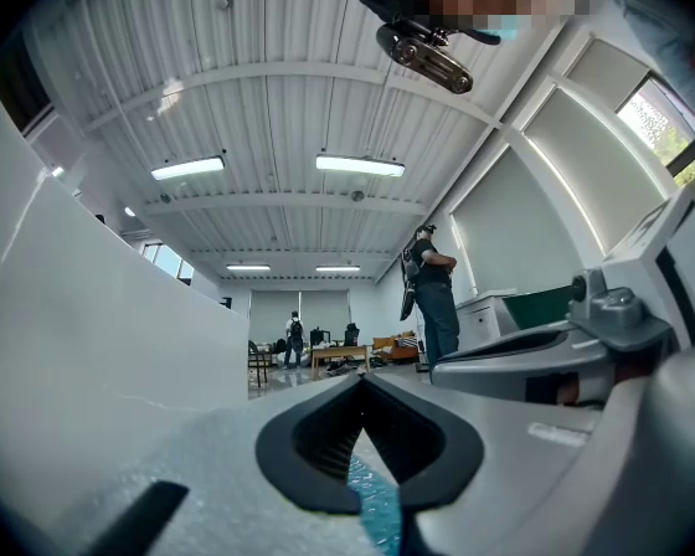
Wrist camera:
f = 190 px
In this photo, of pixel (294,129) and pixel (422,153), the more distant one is pixel (422,153).
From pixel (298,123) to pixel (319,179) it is 3.2 feet.
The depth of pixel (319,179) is 9.5 feet.
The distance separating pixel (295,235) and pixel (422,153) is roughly 9.8 feet.
